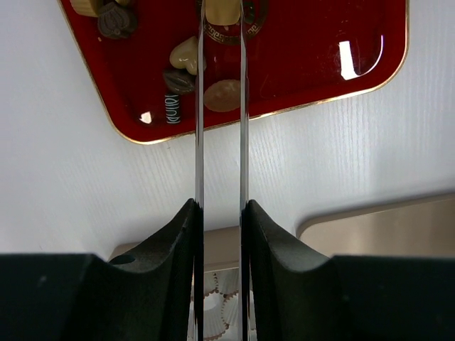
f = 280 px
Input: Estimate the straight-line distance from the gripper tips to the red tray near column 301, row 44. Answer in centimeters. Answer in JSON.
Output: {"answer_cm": 15.3}
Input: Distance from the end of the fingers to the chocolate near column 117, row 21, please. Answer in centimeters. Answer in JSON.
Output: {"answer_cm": 16.2}
